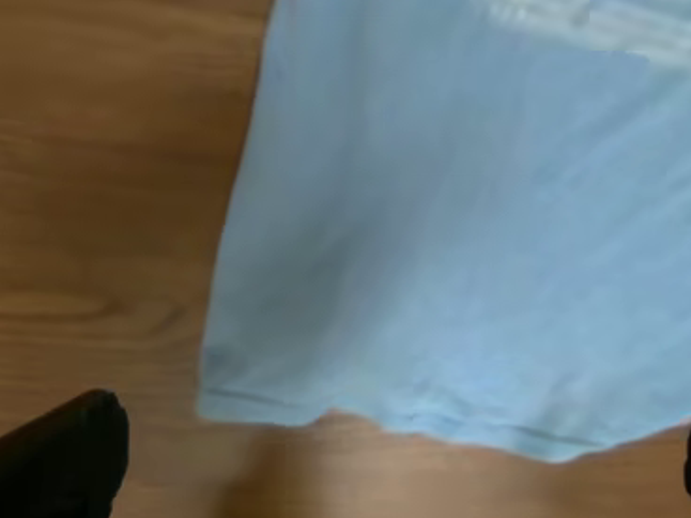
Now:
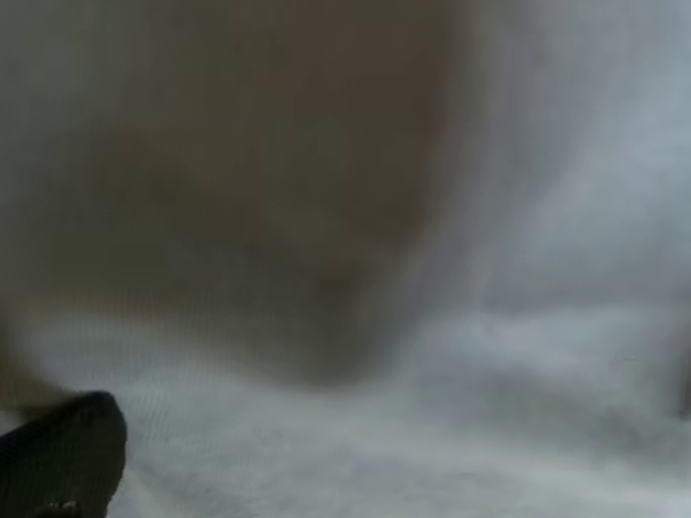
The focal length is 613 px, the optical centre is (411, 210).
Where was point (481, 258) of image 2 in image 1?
[495, 157]
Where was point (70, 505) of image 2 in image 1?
on the gripper
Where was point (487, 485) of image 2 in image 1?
[478, 234]
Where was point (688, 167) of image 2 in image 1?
[548, 147]
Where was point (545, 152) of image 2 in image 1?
[516, 134]
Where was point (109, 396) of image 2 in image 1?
on the gripper
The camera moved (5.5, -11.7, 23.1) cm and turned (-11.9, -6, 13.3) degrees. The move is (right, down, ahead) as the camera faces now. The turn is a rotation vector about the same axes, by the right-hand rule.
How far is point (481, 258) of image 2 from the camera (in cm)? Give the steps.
Match in image 1: (495, 157)
Lens distortion: small
Without the rotation = (495, 157) rotated by (11.9, 6, -13.3) degrees = (536, -4)
Parallax in y = -4 - 258 = -262 px
Pixels from centre = -4 - 210 = -214 px
Depth = (focal length × move down - pixels from centre × move ahead) / parallax = (613 × (-11.7) - (-214) × 23.1) / (-262) = (-7172.1 - (-4943.4)) / (-262) = -2228.7 / (-262) = 8.5 cm
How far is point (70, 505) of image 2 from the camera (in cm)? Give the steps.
Match in image 1: it moves with the camera, so can't triangulate
Depth by eye ≈ 8.4 cm
